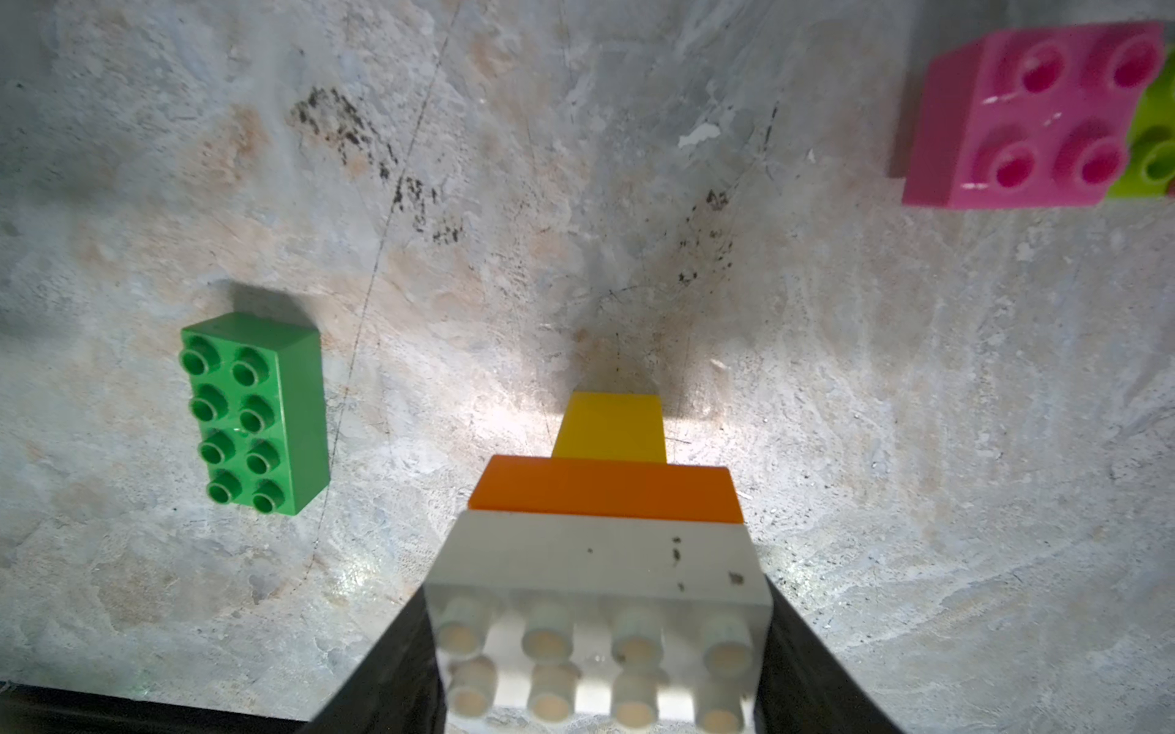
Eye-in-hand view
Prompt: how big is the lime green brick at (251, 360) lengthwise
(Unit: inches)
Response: 2.6 inches.

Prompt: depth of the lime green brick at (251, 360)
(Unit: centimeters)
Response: 12.9 centimeters.

